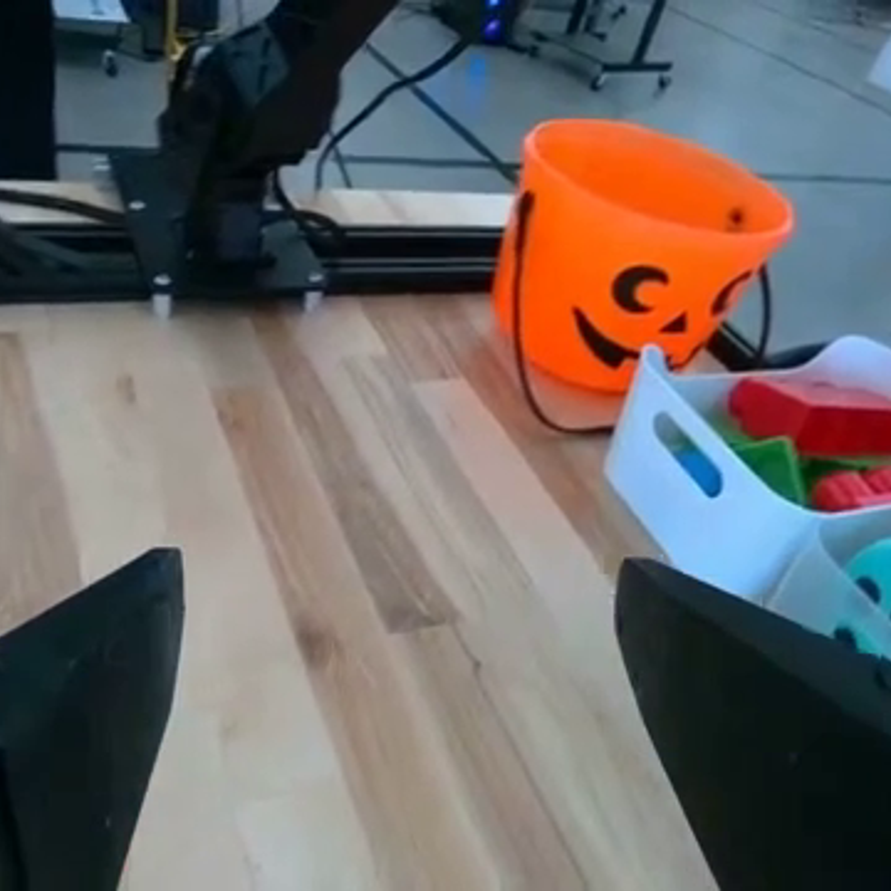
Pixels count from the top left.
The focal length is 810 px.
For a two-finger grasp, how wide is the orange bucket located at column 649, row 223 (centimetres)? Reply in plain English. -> The true width of the orange bucket located at column 649, row 223 is 14.5 cm.
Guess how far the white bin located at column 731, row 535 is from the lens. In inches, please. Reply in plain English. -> The white bin located at column 731, row 535 lies at roughly 15.7 in from the camera.
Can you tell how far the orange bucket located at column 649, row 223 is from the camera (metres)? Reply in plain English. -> The orange bucket located at column 649, row 223 appears at a camera distance of 0.457 m.
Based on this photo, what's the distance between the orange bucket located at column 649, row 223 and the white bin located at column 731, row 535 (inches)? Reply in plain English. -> Measured point to point, the orange bucket located at column 649, row 223 and the white bin located at column 731, row 535 are 7.2 in apart.
